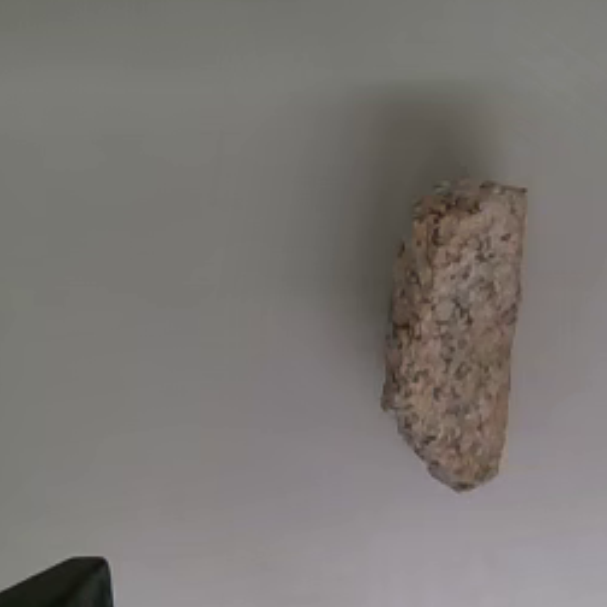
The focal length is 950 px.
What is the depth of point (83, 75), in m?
0.20
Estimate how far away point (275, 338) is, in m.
0.21
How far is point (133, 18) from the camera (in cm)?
19.3
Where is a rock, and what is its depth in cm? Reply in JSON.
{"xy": [458, 263], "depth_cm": 17.6}
